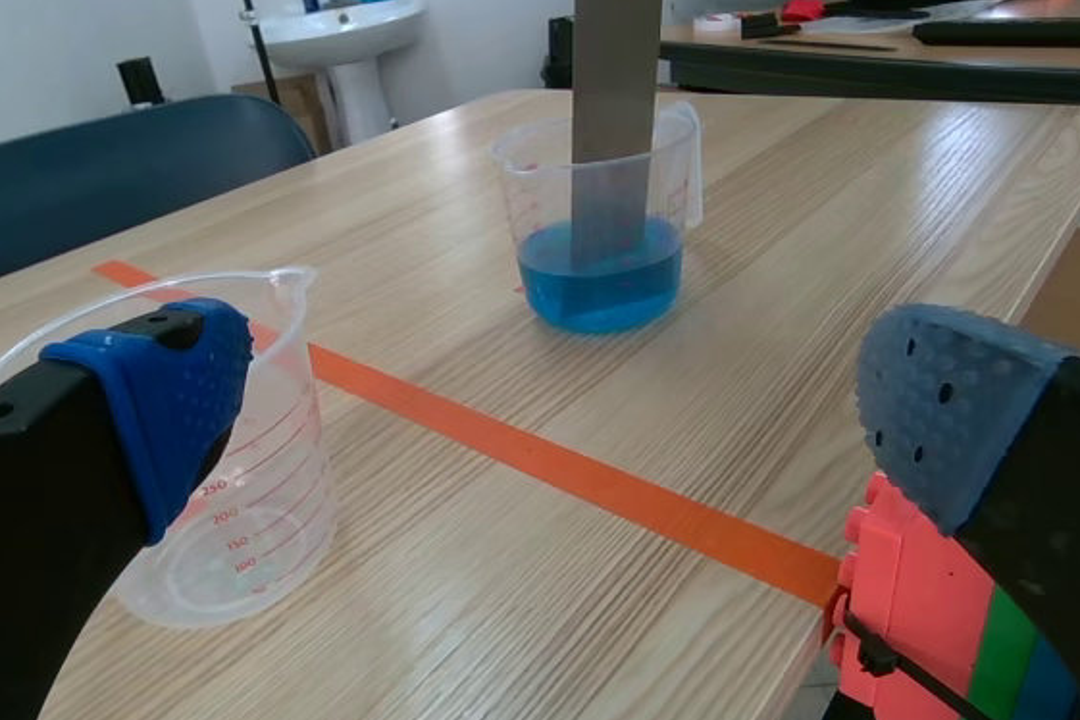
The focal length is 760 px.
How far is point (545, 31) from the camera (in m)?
2.911
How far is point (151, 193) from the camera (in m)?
0.671
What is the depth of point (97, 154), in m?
0.652
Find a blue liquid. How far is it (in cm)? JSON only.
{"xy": [622, 293], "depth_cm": 34.3}
